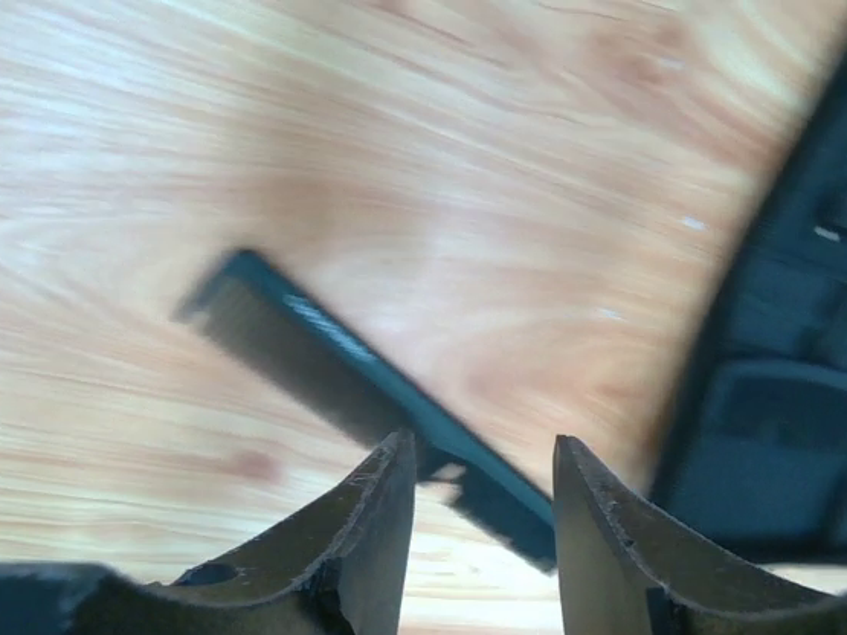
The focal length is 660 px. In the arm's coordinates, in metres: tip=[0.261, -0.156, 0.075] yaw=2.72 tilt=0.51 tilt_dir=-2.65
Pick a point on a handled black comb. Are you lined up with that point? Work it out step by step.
Handled black comb: pixel (260, 316)
Spot straight below the gripper: (415, 332)
Error right in the picture ≈ -0.044 m
Error up in the picture ≈ 0.011 m
Picture right, in the arm's axes = (cos(yaw), sin(yaw)) = (cos(2.72), sin(2.72)) = (-0.912, 0.409)
Picture up, in the arm's axes = (-sin(yaw), cos(yaw)) = (-0.409, -0.912)
Move = error right · picture right + error up · picture up = -0.044 · (-0.912, 0.409) + 0.011 · (-0.409, -0.912) = (0.036, -0.028) m
Goal = tip + move = (0.261, -0.156) + (0.036, -0.028) = (0.297, -0.184) m
Length of the move = √(0.036² + (-0.028)²) = 0.046 m
Lined up (within 0.02 m)? 0.046 ≥ 0.02, so no
